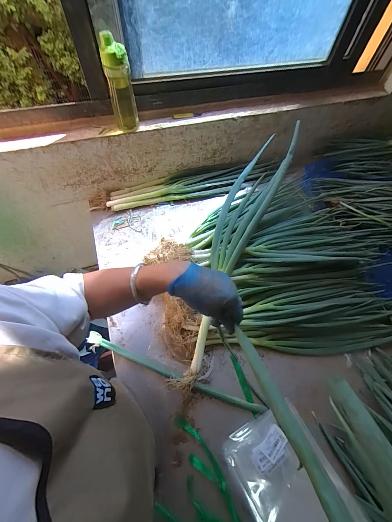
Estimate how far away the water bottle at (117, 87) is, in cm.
62.6
